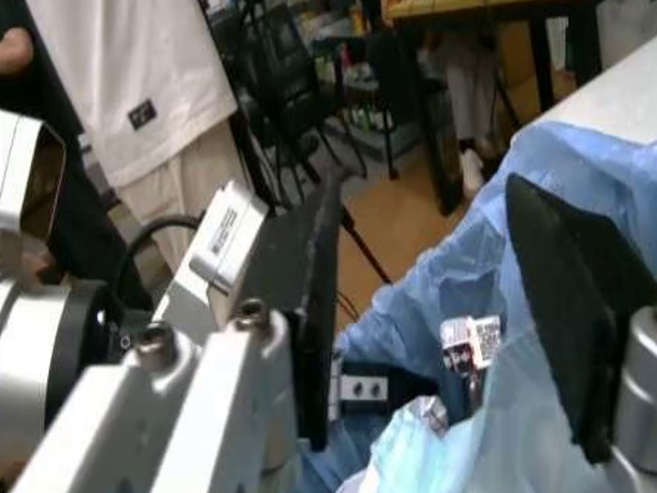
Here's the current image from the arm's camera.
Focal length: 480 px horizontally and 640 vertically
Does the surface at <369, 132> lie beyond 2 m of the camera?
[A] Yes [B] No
A
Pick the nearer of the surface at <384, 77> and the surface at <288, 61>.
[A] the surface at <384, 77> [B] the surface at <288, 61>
A
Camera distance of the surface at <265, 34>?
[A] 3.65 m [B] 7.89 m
A
